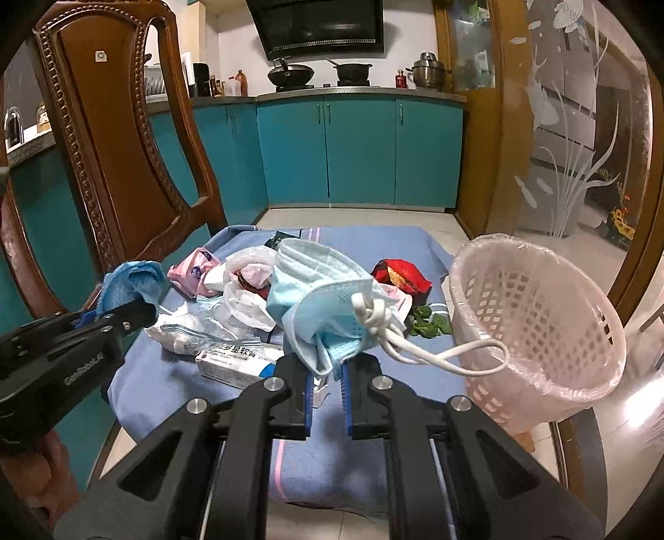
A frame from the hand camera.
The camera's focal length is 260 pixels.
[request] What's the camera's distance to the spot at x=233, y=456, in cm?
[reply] 4.4 cm
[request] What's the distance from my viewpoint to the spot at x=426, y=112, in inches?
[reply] 46.5 in
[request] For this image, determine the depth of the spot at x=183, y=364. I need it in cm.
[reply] 24.3 cm
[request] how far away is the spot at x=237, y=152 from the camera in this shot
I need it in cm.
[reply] 117.1 cm
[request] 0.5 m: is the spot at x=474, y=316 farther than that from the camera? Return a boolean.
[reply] False
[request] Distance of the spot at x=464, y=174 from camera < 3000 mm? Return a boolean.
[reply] True
